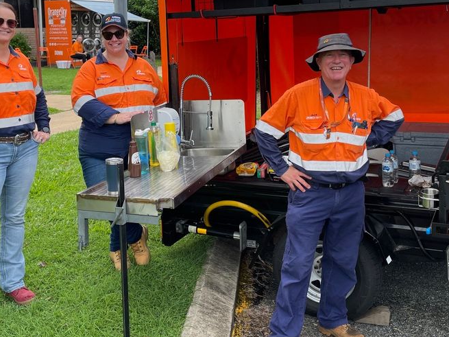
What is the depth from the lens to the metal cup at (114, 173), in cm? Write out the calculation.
Opposite edges: (114, 157), (114, 193)
Real size across the line of sight ≈ 19.8 cm
Size in pixels = 193 - 157 = 36 px
Focal length ≈ 620 px
Distance from the camera = focal length × real size / size in pixels = 620 × 19.8 / 36 = 341.0 cm
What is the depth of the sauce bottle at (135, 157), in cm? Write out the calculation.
Opposite edges: (134, 141), (134, 177)
Real size across the line of sight ≈ 23.3 cm
Size in pixels = 177 - 141 = 36 px
Distance from the camera = focal length × real size / size in pixels = 620 × 23.3 / 36 = 401.3 cm
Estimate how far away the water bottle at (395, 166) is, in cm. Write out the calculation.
Opposite edges: (393, 150), (396, 183)
Real size across the line of sight ≈ 25.6 cm
Size in pixels = √((396 - 393)² + (183 - 150)²) = 33 px
Distance from the camera = focal length × real size / size in pixels = 620 × 25.6 / 33 = 481.0 cm
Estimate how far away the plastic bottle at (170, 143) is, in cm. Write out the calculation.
Opposite edges: (164, 123), (171, 171)
Real size across the line of sight ≈ 32.1 cm
Size in pixels = √((171 - 164)² + (171 - 123)²) = 49 px
Distance from the camera = focal length × real size / size in pixels = 620 × 32.1 / 49 = 406.2 cm
